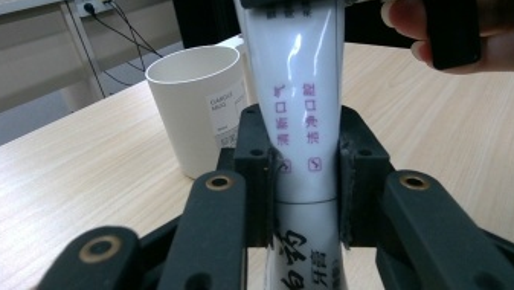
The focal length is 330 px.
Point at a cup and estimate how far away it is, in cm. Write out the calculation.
Pixel: (202, 86)
Edges: (163, 123), (244, 92)
Span in pixels = √((244 − 163)² + (123 − 92)²) = 87 px
True span ≈ 6.8 cm
Depth = focal length × true span / span in pixels = 330 × 6.8 / 87 = 25.8 cm
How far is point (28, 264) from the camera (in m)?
0.229
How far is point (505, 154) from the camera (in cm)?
26.5
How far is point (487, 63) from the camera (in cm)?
14.7
